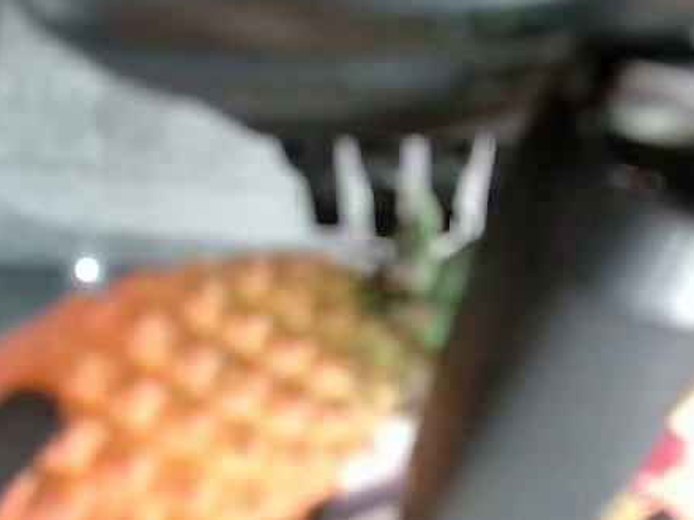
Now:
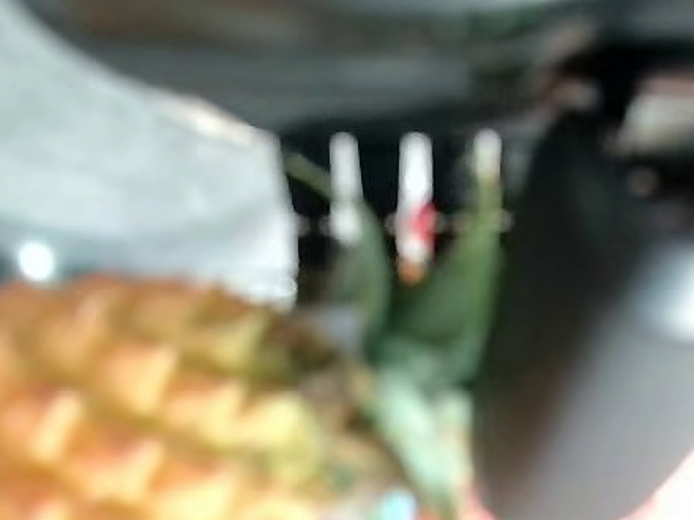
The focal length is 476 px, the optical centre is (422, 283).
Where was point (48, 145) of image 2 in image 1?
[239, 175]
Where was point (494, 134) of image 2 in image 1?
on the gripper
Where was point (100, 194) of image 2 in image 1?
[282, 209]
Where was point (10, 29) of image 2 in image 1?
hidden
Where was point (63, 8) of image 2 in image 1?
on the gripper
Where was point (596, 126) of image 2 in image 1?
on the gripper
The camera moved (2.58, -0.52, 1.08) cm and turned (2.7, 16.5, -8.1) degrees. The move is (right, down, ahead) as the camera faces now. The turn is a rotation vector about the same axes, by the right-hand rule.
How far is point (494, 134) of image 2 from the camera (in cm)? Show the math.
Match in image 1: it moves with the camera, so can't triangulate
Depth ≈ 7.7 cm
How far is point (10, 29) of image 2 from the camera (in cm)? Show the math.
Match in image 1: hidden, so can't triangulate
Depth ≈ 39.6 cm
